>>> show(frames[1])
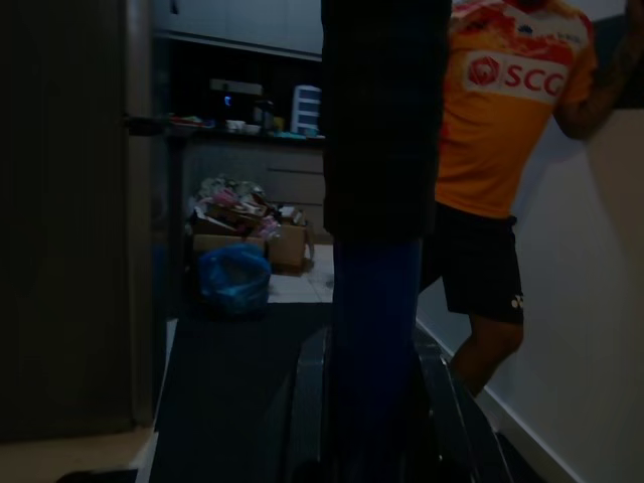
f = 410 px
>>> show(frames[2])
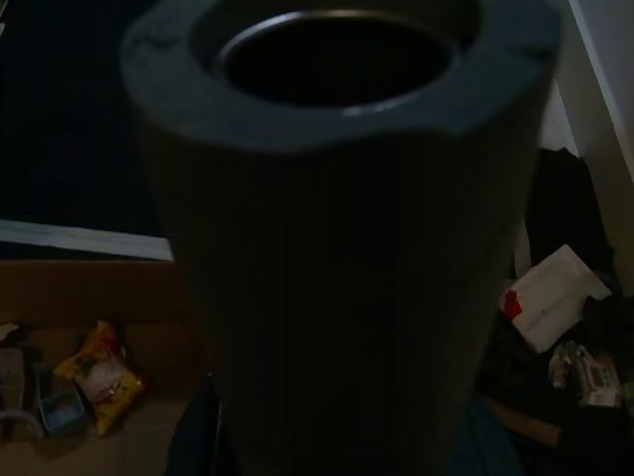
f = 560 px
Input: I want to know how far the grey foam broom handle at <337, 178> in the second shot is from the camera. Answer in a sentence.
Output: The camera's distance to the grey foam broom handle at <337, 178> in the second shot comes out to 40 millimetres.
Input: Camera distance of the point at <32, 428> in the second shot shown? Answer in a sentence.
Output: In camera coordinates, the point at <32, 428> in the second shot shown has a depth of 611 millimetres.
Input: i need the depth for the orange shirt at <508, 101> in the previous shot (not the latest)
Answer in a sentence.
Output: Relative to the camera, the orange shirt at <508, 101> in the previous shot (not the latest) sits at a depth of 945 millimetres.
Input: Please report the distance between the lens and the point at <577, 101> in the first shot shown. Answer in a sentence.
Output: The depth of the point at <577, 101> in the first shot shown is 1043 millimetres.
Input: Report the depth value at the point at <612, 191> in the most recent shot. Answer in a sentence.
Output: The depth of the point at <612, 191> in the most recent shot is 975 millimetres.
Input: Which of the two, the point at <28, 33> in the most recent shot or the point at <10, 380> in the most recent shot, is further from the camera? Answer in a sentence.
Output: Checking the point at <28, 33> in the most recent shot against the point at <10, 380> in the most recent shot, the farther from the camera turns out to be the point at <28, 33> in the most recent shot.
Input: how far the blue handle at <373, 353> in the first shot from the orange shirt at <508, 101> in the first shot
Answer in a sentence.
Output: A string stretched from the blue handle at <373, 353> in the first shot to the orange shirt at <508, 101> in the first shot would measure 1023 millimetres.
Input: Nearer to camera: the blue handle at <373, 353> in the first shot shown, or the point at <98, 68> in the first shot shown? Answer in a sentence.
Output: Out of the blue handle at <373, 353> in the first shot shown and the point at <98, 68> in the first shot shown, closest to the camera is the blue handle at <373, 353> in the first shot shown.
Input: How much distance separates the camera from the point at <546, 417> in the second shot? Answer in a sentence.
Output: Looking through the camera, the point at <546, 417> in the second shot is about 790 millimetres away.
